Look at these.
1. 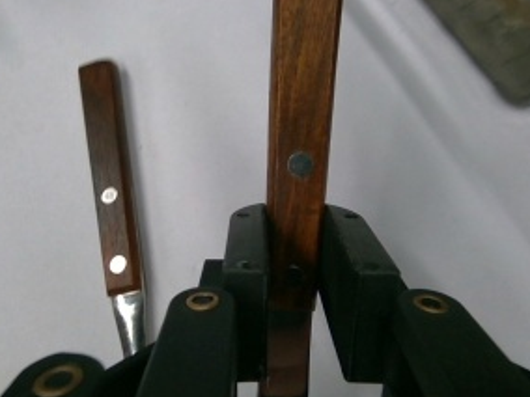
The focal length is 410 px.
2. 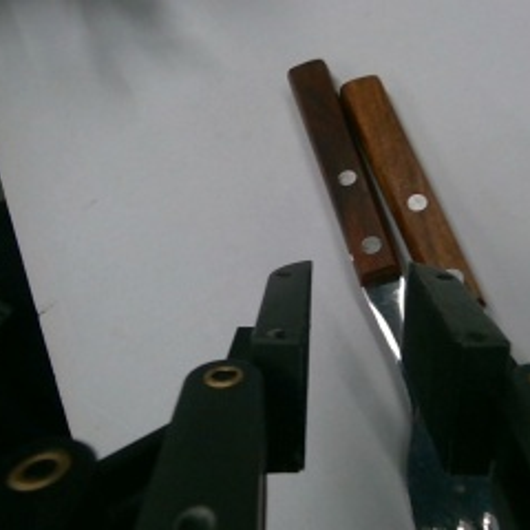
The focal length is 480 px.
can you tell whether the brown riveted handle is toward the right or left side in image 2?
right
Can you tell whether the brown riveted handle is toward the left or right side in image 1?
left
